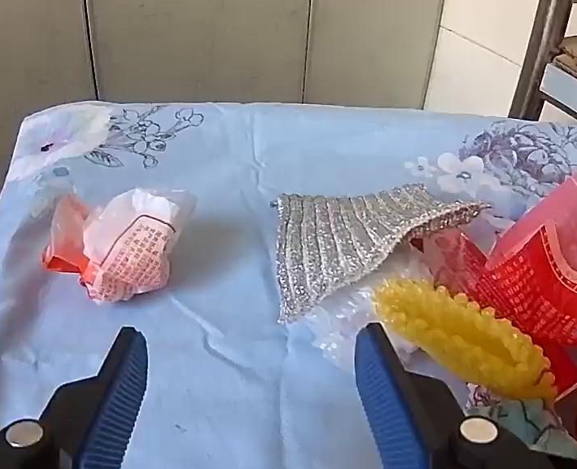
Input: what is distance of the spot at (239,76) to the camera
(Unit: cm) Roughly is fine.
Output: 84
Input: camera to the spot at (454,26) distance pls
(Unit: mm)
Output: 1019
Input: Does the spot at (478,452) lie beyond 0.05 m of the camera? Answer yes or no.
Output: Yes
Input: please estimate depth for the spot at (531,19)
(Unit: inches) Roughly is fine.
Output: 34
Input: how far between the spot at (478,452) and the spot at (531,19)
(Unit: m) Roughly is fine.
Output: 1.02
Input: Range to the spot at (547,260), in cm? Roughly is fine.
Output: 22
